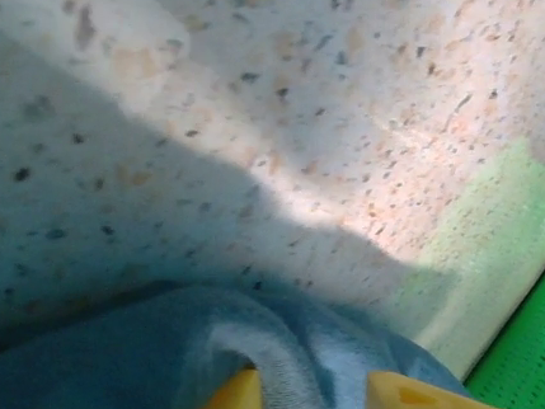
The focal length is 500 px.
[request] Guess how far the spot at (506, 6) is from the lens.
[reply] About 4.6 inches
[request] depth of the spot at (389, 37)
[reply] About 3.5 inches
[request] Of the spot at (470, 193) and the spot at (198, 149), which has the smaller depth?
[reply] The spot at (198, 149)
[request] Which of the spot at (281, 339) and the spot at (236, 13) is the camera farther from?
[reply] The spot at (281, 339)
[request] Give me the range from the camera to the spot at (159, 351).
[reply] About 2.7 inches
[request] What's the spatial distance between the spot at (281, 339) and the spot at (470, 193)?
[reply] About 4.4 inches
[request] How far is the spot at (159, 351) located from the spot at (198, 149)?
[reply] About 1.1 inches
